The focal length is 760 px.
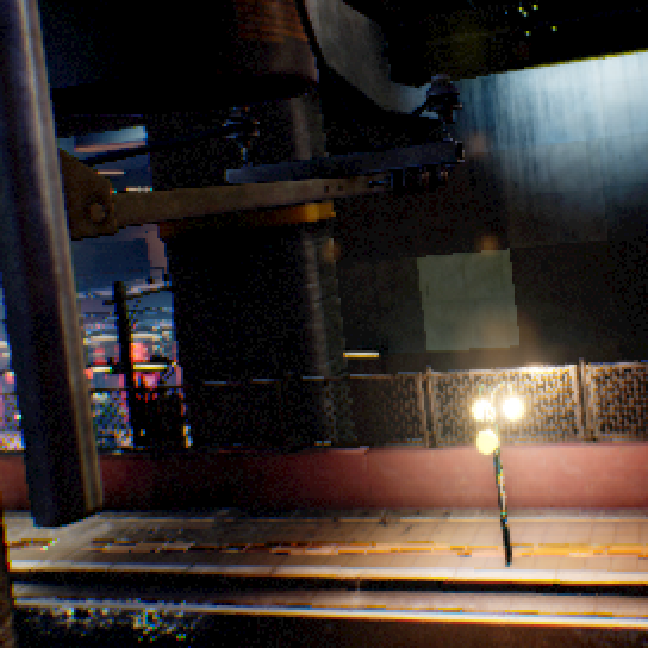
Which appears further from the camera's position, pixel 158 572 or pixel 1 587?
pixel 158 572

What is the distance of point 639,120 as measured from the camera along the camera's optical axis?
19954 millimetres

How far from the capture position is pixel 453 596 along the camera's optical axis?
34.8 feet

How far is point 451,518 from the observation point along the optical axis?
12423 millimetres

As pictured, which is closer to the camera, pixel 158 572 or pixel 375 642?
pixel 375 642

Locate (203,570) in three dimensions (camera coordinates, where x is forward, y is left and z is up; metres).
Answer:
(12.48, 1.58, -3.48)

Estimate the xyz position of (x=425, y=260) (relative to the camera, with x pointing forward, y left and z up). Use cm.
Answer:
(2373, -324, 201)

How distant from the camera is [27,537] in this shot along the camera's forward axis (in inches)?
597

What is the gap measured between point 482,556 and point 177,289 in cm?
821

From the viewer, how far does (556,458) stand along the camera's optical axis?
1174 cm

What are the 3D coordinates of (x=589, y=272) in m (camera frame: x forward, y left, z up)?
(21.55, -7.86, 1.47)

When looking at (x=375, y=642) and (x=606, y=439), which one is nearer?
(x=375, y=642)

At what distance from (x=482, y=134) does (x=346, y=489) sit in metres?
12.8

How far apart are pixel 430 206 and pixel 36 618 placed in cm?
1495

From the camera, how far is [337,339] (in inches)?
627

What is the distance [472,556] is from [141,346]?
35.0m

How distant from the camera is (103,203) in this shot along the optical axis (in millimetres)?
1941

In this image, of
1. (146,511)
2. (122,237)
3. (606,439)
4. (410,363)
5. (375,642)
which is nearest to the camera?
(375,642)

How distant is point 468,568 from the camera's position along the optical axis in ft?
35.5

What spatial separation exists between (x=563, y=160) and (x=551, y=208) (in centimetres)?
147

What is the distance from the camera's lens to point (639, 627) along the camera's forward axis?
9054mm

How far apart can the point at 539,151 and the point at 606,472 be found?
12.6 meters

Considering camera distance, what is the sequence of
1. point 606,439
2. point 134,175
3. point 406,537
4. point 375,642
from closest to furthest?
point 375,642, point 606,439, point 406,537, point 134,175
